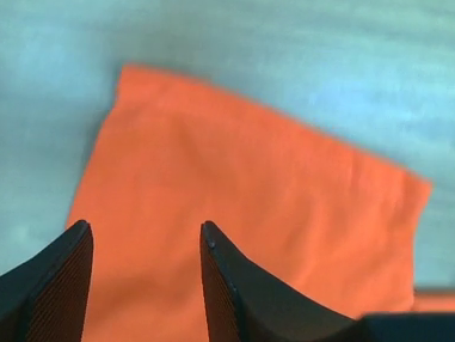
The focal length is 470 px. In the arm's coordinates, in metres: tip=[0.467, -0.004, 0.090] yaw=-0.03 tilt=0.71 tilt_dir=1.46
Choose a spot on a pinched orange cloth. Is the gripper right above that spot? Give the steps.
Pinched orange cloth: pixel (190, 154)
Going straight down, the gripper lands at: (140, 181)
Offset right in the picture ≈ 0.024 m
Offset up in the picture ≈ 0.012 m
Picture right, in the arm's axes = (cos(yaw), sin(yaw)) = (cos(-0.03), sin(-0.03)) = (1.000, -0.030)
Picture up, in the arm's axes = (-sin(yaw), cos(yaw)) = (0.030, 1.000)
Move = offset right × picture right + offset up × picture up = 0.024 × (1.000, -0.030) + 0.012 × (0.030, 1.000) = (0.024, 0.011) m
Target = tip + move = (0.467, -0.004) + (0.024, 0.011) = (0.491, 0.007) m
Distance to move = √(0.024² + 0.011²) = 0.026 m
Lined up (within 0.02 m)? 0.026 ≥ 0.02, so no
